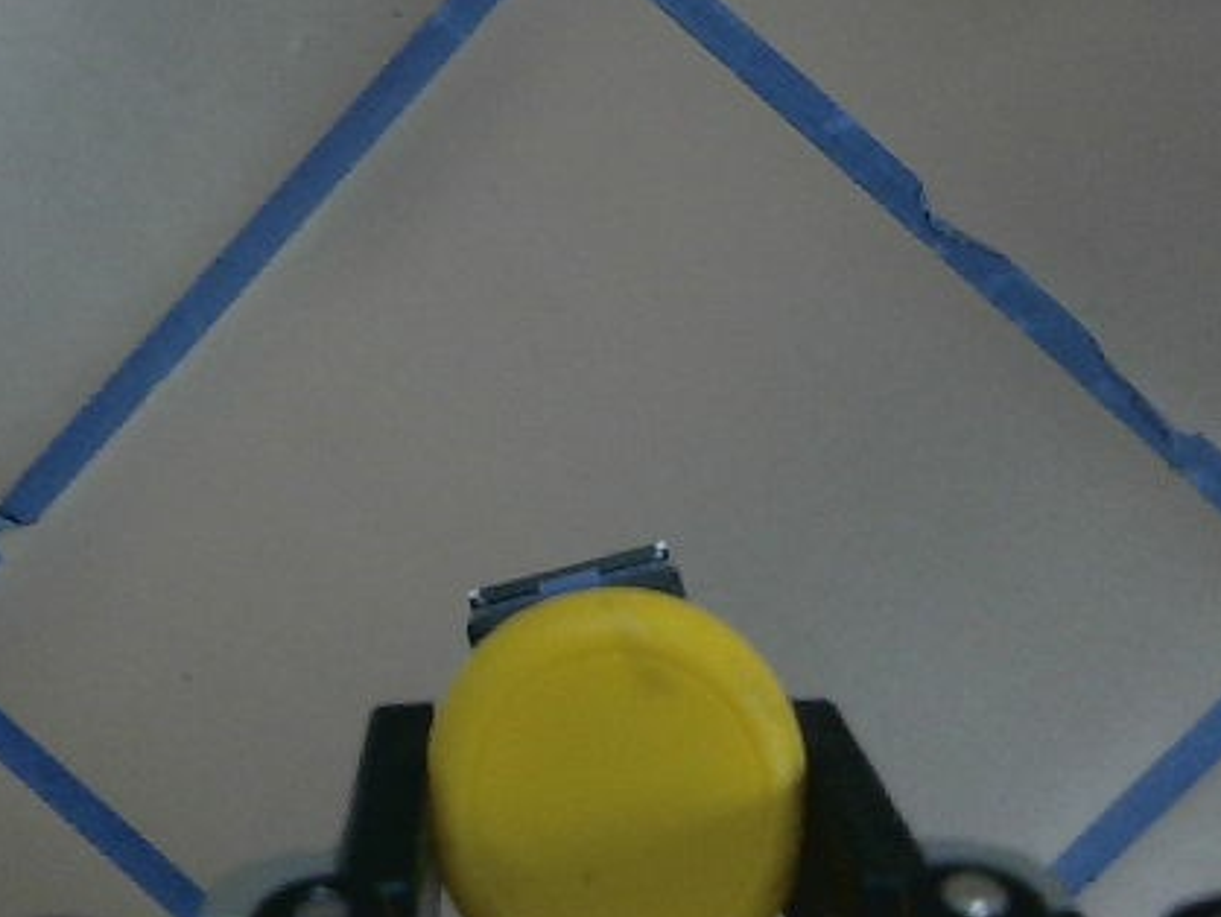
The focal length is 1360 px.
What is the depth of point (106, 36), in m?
0.320
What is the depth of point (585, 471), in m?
0.322
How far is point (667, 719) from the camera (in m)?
0.138
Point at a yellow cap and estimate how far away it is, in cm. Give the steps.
Pixel: (617, 743)
Edges: (433, 794), (801, 794)
Apparent span = 801 - 433 = 368 px
True span ~ 3.7 cm
Distance = focal length * true span / apparent span = 1360 * 3.7 / 368 = 13.7 cm
